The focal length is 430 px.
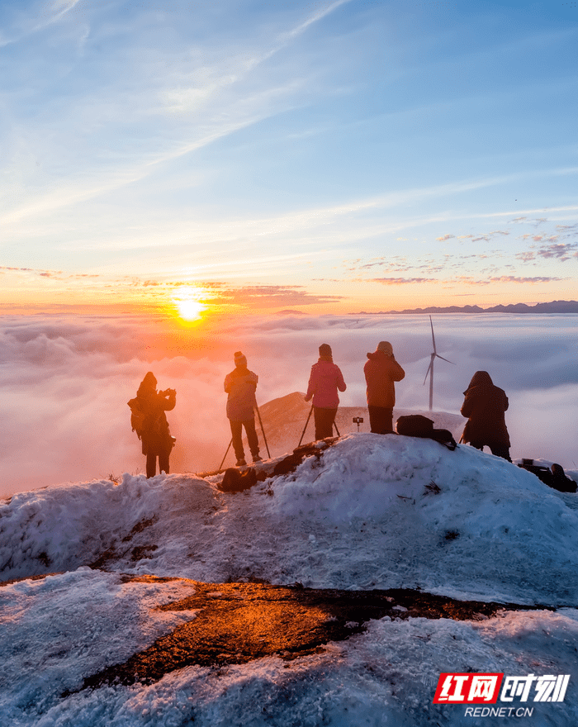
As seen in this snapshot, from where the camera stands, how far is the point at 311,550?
7.01m

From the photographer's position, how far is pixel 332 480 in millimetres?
8406

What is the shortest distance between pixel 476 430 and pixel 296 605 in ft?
24.1

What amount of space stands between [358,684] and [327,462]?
563 centimetres

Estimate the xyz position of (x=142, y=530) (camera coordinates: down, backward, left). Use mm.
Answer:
(3091, -8039, 2709)

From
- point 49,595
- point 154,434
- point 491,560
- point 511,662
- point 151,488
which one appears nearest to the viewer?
point 511,662

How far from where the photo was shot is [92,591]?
16.7ft

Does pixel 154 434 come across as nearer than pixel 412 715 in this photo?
No

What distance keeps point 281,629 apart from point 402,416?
593 centimetres

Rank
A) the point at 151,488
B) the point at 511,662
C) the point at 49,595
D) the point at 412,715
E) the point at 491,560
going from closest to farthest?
the point at 412,715
the point at 511,662
the point at 49,595
the point at 491,560
the point at 151,488

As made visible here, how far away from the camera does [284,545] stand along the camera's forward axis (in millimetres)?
7199

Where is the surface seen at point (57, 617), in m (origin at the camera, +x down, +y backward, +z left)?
(2.66, -4.56, 2.43)

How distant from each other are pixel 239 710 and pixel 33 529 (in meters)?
6.27

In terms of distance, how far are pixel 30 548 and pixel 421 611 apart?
260 inches

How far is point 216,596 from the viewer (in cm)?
526

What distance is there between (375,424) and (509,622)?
657 cm

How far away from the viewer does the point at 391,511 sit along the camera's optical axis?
7828 mm

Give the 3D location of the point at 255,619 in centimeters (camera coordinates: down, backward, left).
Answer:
(262, -446, 34)

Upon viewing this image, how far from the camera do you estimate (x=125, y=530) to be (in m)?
8.12

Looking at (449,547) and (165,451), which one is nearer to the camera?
(449,547)

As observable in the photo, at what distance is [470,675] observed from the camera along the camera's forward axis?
3.42m

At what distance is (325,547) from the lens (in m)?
7.09

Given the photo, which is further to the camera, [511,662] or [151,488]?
[151,488]
